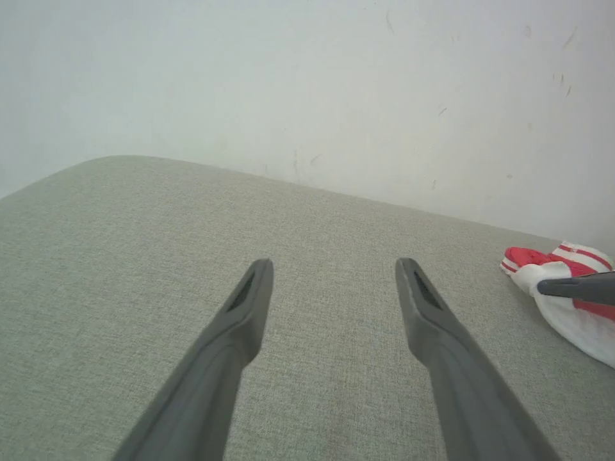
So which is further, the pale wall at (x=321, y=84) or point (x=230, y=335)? the pale wall at (x=321, y=84)
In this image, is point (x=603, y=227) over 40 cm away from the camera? yes
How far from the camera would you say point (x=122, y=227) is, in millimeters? about 315 mm
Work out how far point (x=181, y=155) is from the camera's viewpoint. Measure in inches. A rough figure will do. about 25 in
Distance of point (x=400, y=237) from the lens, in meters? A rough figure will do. about 0.35 m
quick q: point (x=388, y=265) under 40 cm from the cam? yes
